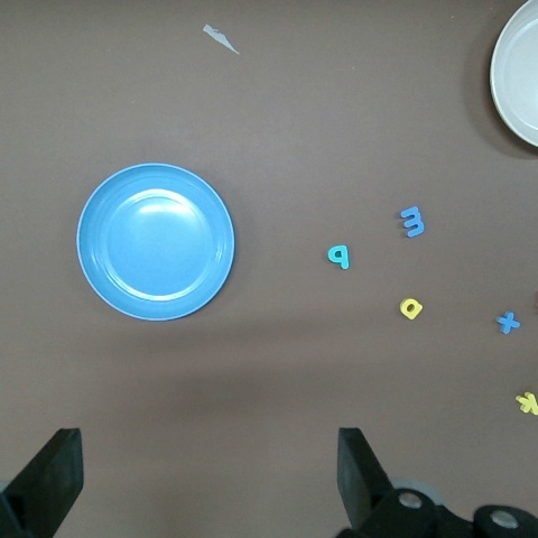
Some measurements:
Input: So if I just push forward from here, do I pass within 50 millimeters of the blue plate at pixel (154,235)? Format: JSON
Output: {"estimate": false}
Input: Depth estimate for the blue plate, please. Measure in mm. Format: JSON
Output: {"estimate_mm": 560}
